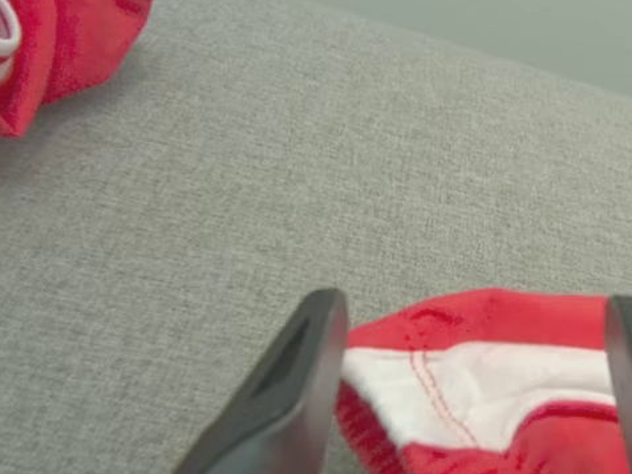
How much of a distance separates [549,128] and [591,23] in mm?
325

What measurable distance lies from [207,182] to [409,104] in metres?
0.091

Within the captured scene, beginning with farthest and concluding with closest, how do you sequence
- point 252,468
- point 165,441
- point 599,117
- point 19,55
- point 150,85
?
point 599,117 > point 150,85 > point 19,55 > point 165,441 > point 252,468

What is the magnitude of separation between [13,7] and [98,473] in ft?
0.406

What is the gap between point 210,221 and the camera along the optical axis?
184mm

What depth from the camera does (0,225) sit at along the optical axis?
0.175 meters

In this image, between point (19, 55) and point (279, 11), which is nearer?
point (19, 55)

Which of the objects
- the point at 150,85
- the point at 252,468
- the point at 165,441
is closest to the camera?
the point at 252,468

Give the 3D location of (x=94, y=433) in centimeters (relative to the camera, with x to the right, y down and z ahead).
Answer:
(-4.4, 4.0, 13.9)

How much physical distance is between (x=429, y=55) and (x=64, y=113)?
0.487 feet

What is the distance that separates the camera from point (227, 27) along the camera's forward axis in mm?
261

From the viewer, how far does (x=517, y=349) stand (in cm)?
15.1

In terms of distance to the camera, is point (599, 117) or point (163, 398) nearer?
point (163, 398)

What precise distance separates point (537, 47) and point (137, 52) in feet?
1.310

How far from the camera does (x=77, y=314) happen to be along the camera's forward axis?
0.520ft

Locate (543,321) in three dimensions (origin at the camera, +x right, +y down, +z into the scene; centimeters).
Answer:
(5.8, 2.2, 15.9)

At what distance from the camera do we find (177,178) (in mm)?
195

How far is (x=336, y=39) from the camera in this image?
0.893ft

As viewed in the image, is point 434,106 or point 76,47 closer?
point 76,47

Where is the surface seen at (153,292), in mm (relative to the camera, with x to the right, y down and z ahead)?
(-38, 14, 165)

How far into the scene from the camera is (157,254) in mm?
174

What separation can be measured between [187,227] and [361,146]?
6.7 centimetres

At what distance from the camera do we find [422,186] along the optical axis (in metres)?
0.210
